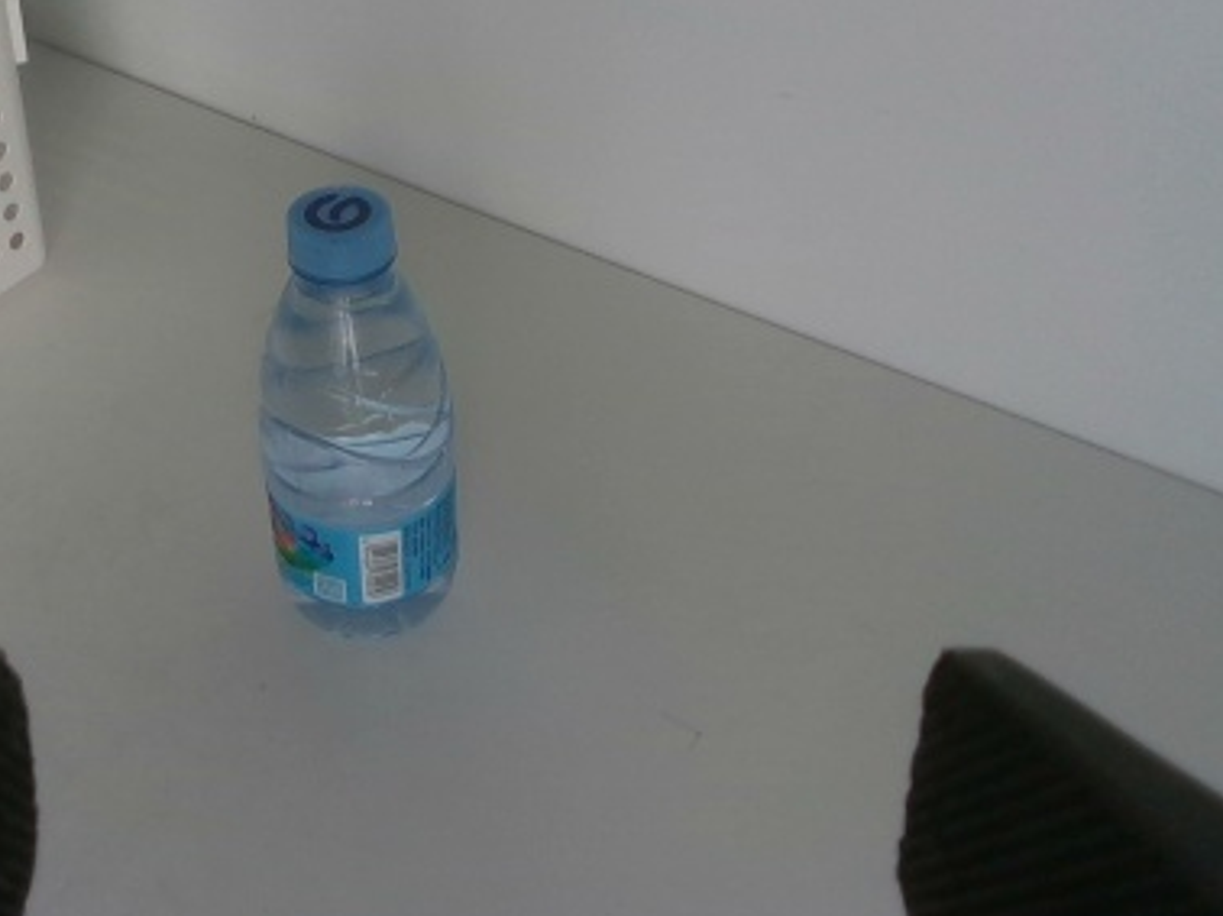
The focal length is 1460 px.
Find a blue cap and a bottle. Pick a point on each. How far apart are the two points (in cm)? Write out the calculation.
Blue cap: pixel (344, 237), depth ≈ 41.6 cm
Bottle: pixel (357, 415), depth ≈ 44.4 cm
Offset in the image plane ≈ 5.2 cm
Depth offset = 44.4 - 41.6 = 2.8 cm
Distance = sqrt(offset in the image plane^2 + depth offset^2) = sqrt(5.2^2 + 2.8^2) = 5.9 cm
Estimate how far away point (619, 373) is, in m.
0.616
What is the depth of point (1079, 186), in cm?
52.3
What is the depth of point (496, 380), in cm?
61.4
